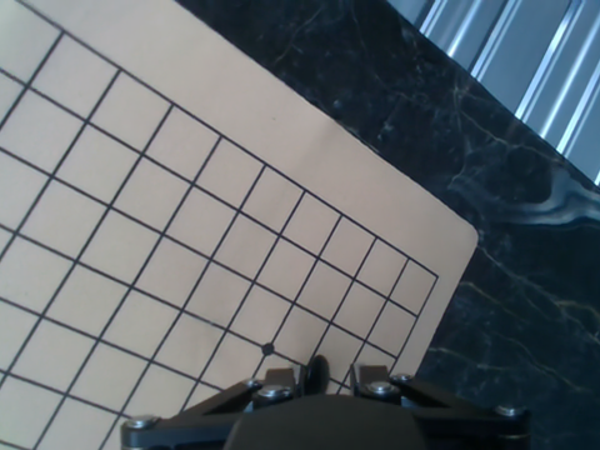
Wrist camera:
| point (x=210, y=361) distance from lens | 9.8 in |
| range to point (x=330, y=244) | 10.5 in |
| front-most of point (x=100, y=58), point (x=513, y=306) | point (x=100, y=58) |
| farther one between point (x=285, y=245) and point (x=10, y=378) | point (x=285, y=245) |
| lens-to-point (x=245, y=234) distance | 9.8 in |
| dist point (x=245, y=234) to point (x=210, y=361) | 2.2 in |
